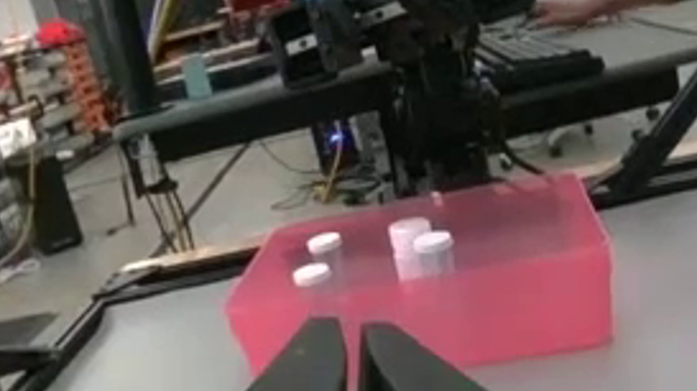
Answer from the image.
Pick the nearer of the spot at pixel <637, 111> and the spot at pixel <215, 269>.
the spot at pixel <215, 269>

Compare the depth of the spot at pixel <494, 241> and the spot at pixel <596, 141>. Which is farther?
the spot at pixel <596, 141>

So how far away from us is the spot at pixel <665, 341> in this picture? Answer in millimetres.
approx. 406mm

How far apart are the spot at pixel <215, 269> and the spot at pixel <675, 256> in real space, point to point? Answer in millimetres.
approx. 319mm

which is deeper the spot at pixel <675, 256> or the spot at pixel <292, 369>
the spot at pixel <675, 256>

